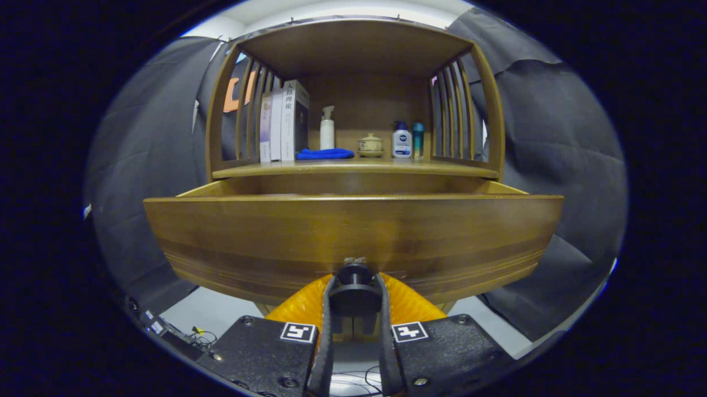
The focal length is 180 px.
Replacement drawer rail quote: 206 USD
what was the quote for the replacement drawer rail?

The quote was 206 USD.

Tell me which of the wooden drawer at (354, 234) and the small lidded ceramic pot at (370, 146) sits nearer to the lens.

The wooden drawer

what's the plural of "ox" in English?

The plural of "ox" is "oxen".

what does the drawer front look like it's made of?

It looks like it's made of wood.

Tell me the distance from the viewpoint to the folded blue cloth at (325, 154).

Around 458 millimetres

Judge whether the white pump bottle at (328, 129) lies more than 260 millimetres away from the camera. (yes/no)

Yes

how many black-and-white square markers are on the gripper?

two

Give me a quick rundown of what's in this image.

A gripper is at the front of an open wooden drawer, with a shelf above holding books, bottles, a blue cloth and a small lidded pot, and dark fabric hanging on both sides.

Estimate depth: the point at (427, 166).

Around 281 millimetres

